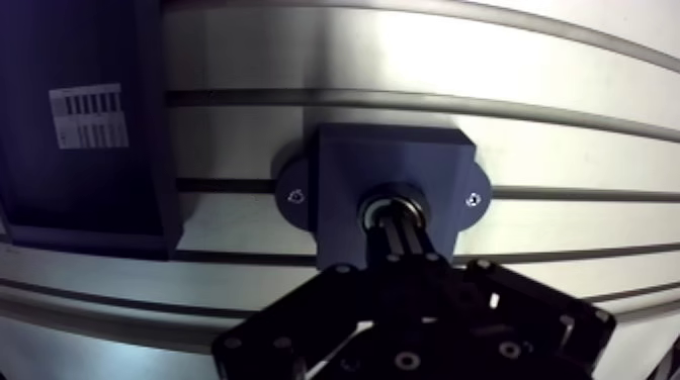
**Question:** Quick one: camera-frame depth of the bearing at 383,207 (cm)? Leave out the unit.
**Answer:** 17.8

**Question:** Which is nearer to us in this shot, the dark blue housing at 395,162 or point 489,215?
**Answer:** dark blue housing at 395,162

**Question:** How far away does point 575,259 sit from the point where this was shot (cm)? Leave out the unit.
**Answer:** 24.1

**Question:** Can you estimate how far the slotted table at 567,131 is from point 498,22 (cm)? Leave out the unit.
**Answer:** 7.8

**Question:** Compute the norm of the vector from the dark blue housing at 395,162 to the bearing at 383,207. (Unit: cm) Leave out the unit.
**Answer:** 2.2

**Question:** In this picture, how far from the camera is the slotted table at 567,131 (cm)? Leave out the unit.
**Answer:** 19.4

